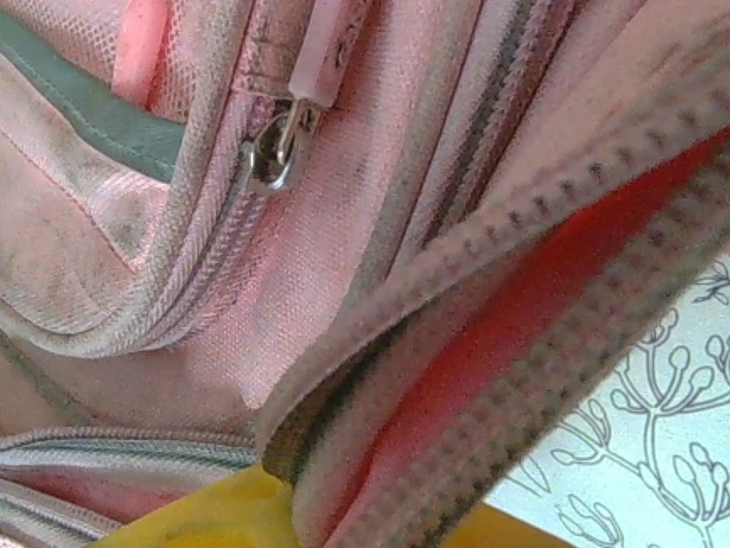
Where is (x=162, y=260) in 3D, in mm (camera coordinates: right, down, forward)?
(-35, -2, 111)

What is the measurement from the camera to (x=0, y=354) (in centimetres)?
16.3

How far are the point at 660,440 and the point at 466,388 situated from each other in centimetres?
9.5

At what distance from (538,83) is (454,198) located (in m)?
0.019

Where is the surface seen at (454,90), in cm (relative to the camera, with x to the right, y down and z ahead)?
(1.2, -2.5, 9.0)

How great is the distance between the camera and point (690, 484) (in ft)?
0.457

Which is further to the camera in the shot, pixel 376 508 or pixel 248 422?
pixel 248 422

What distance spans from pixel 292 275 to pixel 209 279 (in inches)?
0.58

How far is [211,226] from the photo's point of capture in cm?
10.7

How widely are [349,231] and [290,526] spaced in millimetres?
47

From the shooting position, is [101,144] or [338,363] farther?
[101,144]

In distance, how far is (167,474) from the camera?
0.120 meters

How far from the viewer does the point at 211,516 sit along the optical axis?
73mm

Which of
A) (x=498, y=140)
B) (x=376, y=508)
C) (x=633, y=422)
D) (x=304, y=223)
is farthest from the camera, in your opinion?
(x=633, y=422)

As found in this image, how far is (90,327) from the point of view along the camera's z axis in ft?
0.418

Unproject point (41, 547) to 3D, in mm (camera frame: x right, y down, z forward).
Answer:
(-72, 61, 144)

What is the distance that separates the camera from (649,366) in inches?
5.51

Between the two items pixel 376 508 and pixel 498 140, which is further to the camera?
pixel 498 140

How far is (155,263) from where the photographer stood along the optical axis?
0.112 meters

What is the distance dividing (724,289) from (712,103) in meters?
0.089

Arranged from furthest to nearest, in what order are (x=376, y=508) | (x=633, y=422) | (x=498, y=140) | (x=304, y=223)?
1. (x=633, y=422)
2. (x=304, y=223)
3. (x=498, y=140)
4. (x=376, y=508)

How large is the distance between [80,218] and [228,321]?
0.041 metres

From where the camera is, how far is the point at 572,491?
154 millimetres
